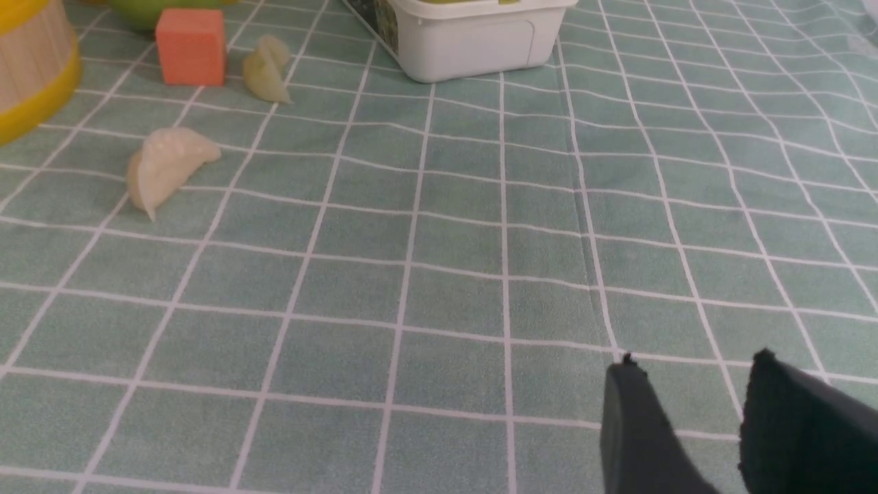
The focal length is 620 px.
open gripper how much for the whitish dumpling at pixel (x=168, y=165) in centimeters? No need to be exact.
Approximately 3 cm
The whitish dumpling at pixel (x=168, y=165) length in centimeters? No need to be exact.
Approximately 5 cm
Camera distance of the greenish dumpling at pixel (x=267, y=68) in centimeters? No need to be exact.
Approximately 39 cm
